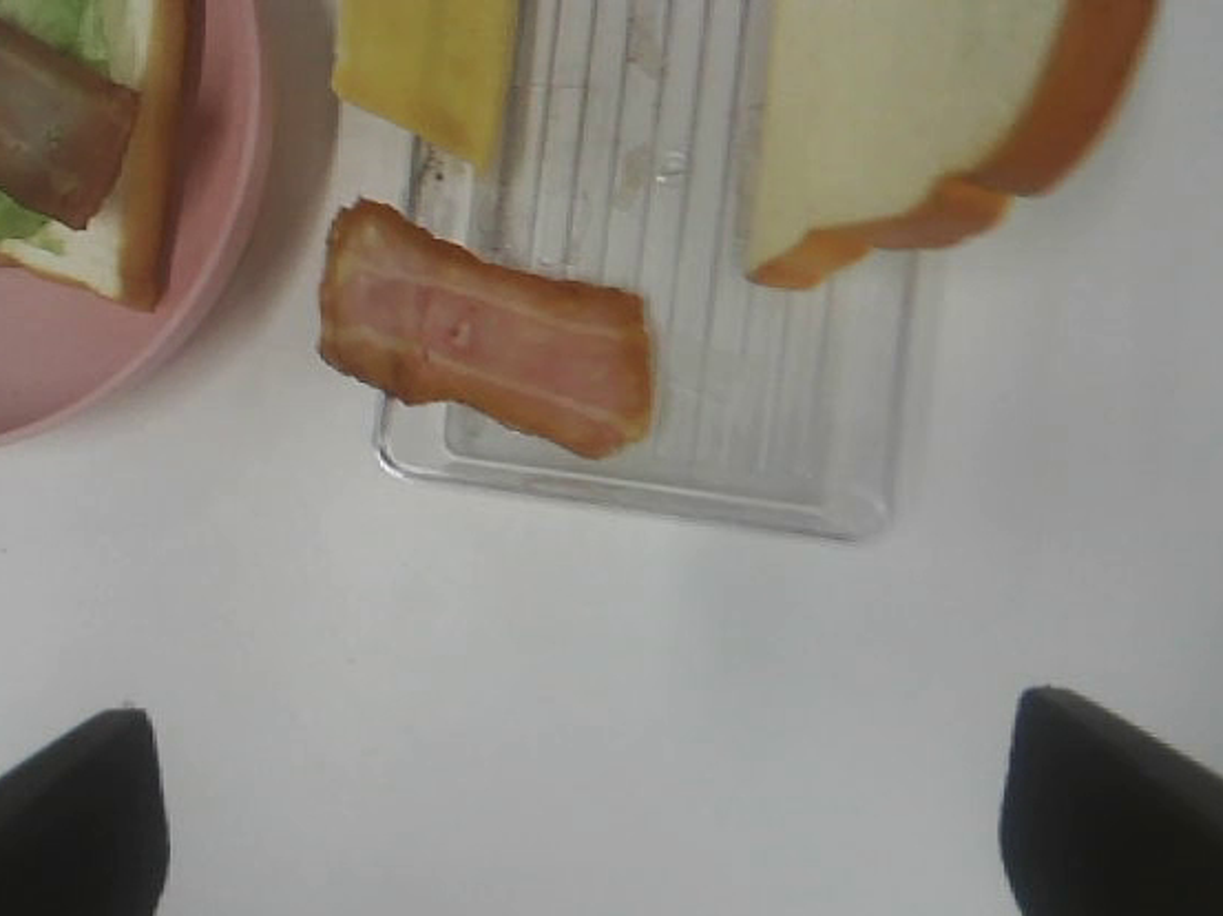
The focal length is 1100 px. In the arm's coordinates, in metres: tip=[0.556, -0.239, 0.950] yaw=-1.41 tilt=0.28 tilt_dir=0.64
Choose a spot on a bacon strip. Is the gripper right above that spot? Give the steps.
Bacon strip: pixel (487, 332)
Spot straight below the gripper: (650, 516)
Error right in the image ≈ -0.043 m
Error up in the image ≈ 0.054 m
Image right, in the arm's axes = (cos(yaw), sin(yaw)) = (cos(-1.41), sin(-1.41)) = (0.160, -0.987)
Image up, in the arm's axes = (-sin(yaw), cos(yaw)) = (0.987, 0.160)
Move = error right · image right + error up · image up = -0.043 · (0.160, -0.987) + 0.054 · (0.987, 0.160) = (0.046, 0.051) m
Target = tip + move = (0.556, -0.239) + (0.046, 0.051) = (0.602, -0.188) m
Length of the move = √(0.046² + 0.051²) = 0.069 m
Lined up (within 0.02 m)? 0.069 ≥ 0.02, so no
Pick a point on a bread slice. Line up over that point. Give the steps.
Bread slice: pixel (905, 113)
Spot straight below the gripper: (650, 516)
Error right in the image ≈ 0.056 m
Error up in the image ≈ 0.099 m
Image right, in the arm's axes = (cos(yaw), sin(yaw)) = (cos(-1.41), sin(-1.41)) = (0.160, -0.987)
Image up, in the arm's axes = (-sin(yaw), cos(yaw)) = (0.987, 0.160)
Move = error right · image right + error up · image up = 0.056 · (0.160, -0.987) + 0.099 · (0.987, 0.160) = (0.107, -0.039) m
Target = tip + move = (0.556, -0.239) + (0.107, -0.039) = (0.663, -0.278) m
Length of the move = √(0.107² + (-0.039)²) = 0.114 m
Lined up to begin with (within 0.02 m)? 0.114 ≥ 0.02, so no
